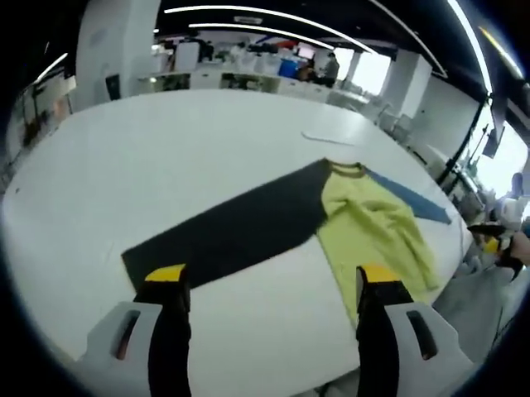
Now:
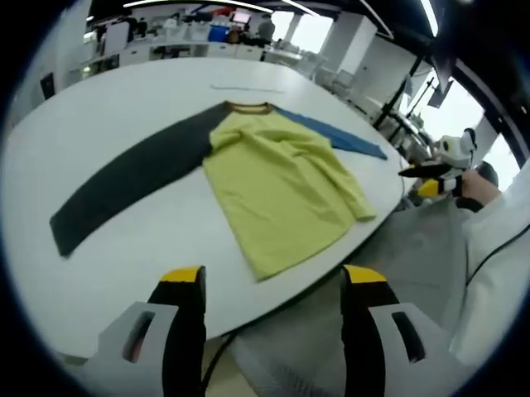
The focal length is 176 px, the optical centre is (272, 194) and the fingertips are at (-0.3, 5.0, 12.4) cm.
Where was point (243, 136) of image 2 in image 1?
[349, 204]
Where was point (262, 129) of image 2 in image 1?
[364, 199]
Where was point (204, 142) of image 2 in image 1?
[316, 208]
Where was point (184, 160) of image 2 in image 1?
[300, 227]
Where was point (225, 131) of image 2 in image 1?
[334, 198]
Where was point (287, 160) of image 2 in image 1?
[383, 232]
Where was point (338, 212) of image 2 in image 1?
[416, 282]
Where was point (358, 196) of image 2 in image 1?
[430, 266]
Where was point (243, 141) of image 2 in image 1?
[348, 210]
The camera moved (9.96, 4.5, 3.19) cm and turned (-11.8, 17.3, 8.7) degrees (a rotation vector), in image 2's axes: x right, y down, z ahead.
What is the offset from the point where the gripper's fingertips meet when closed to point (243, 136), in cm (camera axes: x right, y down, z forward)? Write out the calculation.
In image 1: (349, 204)
Lens distortion: too large to triangulate
Depth ≈ 30.8 cm
Right of the camera ≈ -5.2 cm
Down from the camera ≈ -10.6 cm
From the fingertips = (right, down, depth) − fingertips = (-5.2, -10.6, 30.8) − (-0.3, 5.0, 12.4) = (-4.9, -15.6, 18.4) cm
If I closed now, would that point be between the fingertips? no
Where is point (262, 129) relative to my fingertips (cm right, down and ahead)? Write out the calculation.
In image 1: (364, 199)
Lens distortion: too large to triangulate
Depth ≈ 32.4 cm
Right of the camera ≈ -2.0 cm
Down from the camera ≈ -12.5 cm
From the fingertips = (right, down, depth) − fingertips = (-2.0, -12.5, 32.4) − (-0.3, 5.0, 12.4) = (-1.7, -17.5, 20.0) cm
If I closed now, would that point be between the fingertips? no
